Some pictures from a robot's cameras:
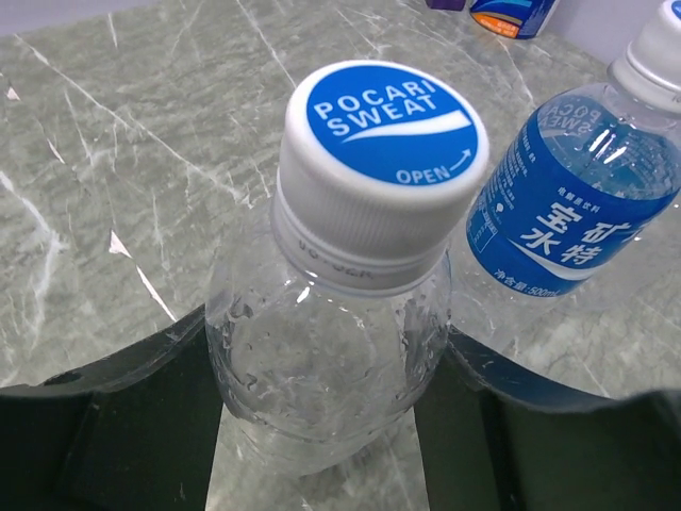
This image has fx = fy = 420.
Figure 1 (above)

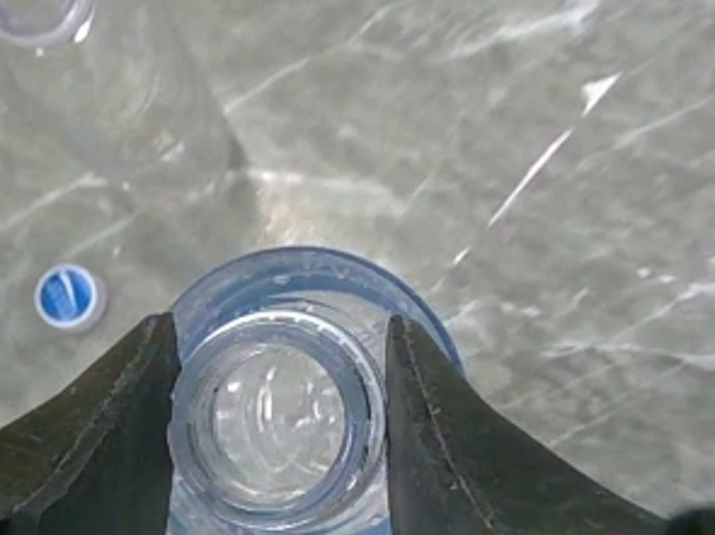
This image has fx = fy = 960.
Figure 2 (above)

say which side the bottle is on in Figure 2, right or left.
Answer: left
